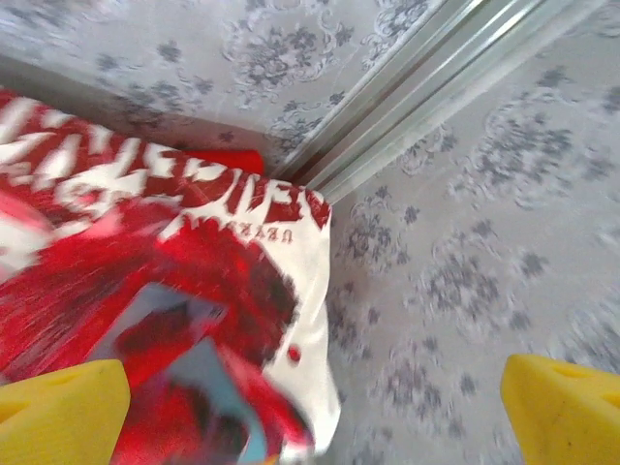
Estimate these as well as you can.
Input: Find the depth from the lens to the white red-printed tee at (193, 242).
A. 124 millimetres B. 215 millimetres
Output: B
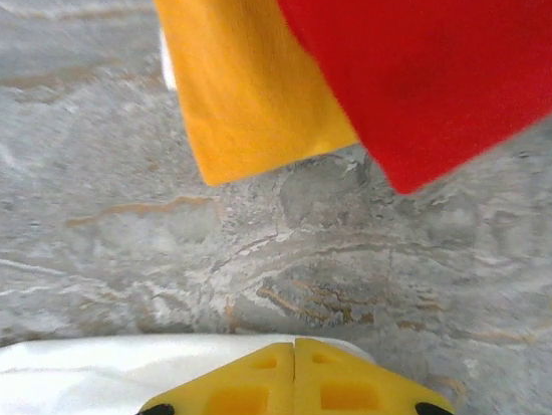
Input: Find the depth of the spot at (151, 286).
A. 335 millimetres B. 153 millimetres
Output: B
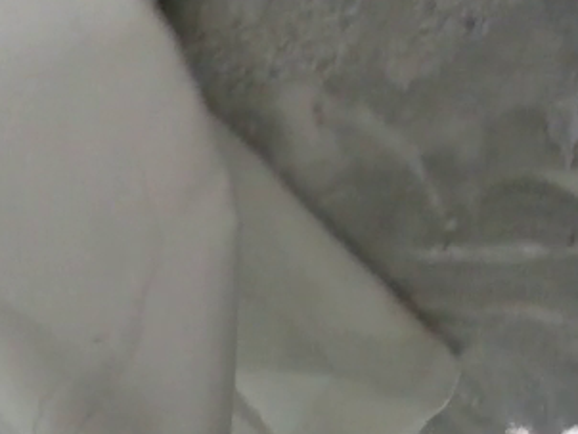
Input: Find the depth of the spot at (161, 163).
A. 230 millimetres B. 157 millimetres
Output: B
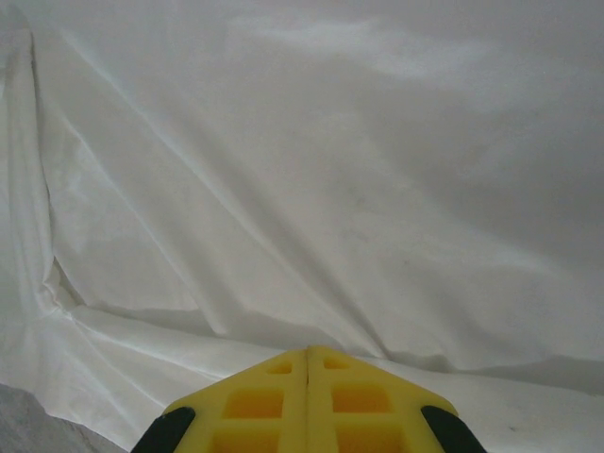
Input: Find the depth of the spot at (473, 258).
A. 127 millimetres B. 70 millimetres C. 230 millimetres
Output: A
